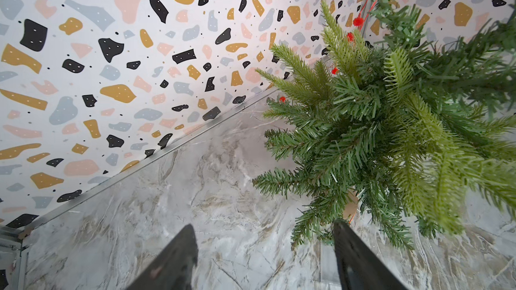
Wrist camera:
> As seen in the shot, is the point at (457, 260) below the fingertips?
Yes.
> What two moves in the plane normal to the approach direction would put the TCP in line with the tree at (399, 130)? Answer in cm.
Right: 11.8 cm, up: 0.2 cm.
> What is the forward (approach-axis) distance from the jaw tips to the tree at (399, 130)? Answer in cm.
Around 9.0 cm.
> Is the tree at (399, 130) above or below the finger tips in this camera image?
Above.
